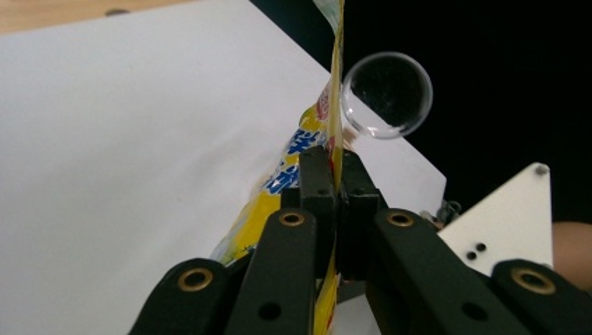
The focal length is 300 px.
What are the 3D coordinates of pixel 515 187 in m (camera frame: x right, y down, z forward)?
(0.132, 0.012, 0.180)

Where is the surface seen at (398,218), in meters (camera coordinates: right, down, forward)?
(0.026, 0.013, 0.077)

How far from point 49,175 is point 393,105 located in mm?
296

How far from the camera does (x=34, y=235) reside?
0.693 feet

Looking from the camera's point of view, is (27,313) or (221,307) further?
(27,313)

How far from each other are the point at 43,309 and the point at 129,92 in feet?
0.682

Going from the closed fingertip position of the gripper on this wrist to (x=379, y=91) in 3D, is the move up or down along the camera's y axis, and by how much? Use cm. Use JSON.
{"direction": "up", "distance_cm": 7.4}

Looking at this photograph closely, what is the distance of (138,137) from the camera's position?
29.2 centimetres

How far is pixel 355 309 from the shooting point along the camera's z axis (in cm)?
30.6

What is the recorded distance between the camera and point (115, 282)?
0.722ft

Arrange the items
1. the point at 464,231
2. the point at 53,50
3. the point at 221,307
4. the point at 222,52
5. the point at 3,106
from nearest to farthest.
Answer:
the point at 221,307
the point at 464,231
the point at 3,106
the point at 53,50
the point at 222,52

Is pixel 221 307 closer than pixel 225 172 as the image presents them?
Yes

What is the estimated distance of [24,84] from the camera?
0.870ft

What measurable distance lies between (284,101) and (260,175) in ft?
0.468

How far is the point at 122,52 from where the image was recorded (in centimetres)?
33.8

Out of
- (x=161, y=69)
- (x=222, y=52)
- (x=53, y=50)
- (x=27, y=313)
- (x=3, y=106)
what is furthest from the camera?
(x=222, y=52)

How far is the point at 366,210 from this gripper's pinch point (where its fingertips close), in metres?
0.033

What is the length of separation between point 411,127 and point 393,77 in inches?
1.92

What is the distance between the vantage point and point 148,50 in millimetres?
360

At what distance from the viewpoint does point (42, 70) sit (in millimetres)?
280

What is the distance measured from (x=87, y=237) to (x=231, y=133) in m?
0.178

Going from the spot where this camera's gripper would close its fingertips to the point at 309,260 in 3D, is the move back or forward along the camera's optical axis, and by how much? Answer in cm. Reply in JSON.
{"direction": "back", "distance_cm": 5.1}

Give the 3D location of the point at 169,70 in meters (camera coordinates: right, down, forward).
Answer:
(-0.150, -0.116, 0.359)

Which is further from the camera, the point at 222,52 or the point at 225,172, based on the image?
the point at 222,52

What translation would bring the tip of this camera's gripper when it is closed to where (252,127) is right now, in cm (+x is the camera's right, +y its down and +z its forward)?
(-6.4, -5.1, 26.4)

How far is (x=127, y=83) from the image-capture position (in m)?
0.320

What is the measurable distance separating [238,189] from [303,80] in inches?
9.87
